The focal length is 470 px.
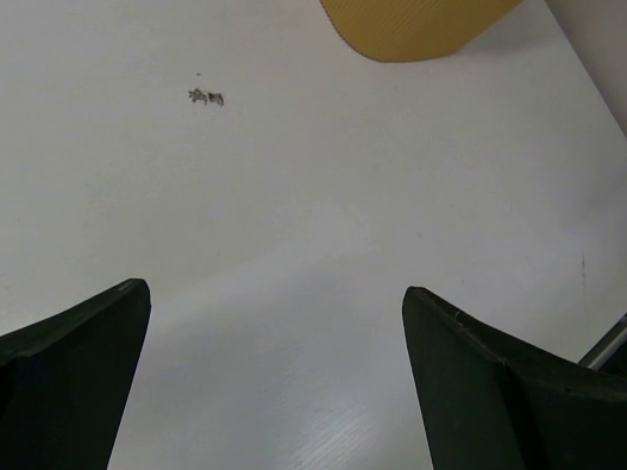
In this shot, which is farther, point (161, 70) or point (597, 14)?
point (597, 14)

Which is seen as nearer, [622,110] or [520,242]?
[520,242]

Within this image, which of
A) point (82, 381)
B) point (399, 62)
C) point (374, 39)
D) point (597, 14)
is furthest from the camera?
point (597, 14)

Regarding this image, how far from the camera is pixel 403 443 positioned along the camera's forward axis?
1.231 feet

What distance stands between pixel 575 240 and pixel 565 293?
2.82 inches

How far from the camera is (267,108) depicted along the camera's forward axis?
413 mm

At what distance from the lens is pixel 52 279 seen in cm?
29.8

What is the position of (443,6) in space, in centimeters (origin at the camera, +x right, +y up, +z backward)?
(11.4, 20.2, -41.8)

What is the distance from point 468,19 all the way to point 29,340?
1.554 feet

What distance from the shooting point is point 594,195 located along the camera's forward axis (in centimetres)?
59.1

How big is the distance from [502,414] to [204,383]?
27.4cm

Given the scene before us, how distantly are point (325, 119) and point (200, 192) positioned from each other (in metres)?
0.145

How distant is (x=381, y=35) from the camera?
454 mm

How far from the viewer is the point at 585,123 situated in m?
0.631

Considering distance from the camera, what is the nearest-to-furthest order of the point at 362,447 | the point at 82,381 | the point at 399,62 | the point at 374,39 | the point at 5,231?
1. the point at 82,381
2. the point at 5,231
3. the point at 362,447
4. the point at 374,39
5. the point at 399,62

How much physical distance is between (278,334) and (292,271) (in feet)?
0.170

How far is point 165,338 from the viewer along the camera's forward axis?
0.318m

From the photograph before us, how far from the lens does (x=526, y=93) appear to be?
0.592 metres

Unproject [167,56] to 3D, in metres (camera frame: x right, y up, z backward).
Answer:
(-0.122, 0.148, -0.384)

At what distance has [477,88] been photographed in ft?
1.812

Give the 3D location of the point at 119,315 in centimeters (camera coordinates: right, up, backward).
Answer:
(-5.3, -2.2, -12.4)

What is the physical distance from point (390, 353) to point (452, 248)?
0.426 feet
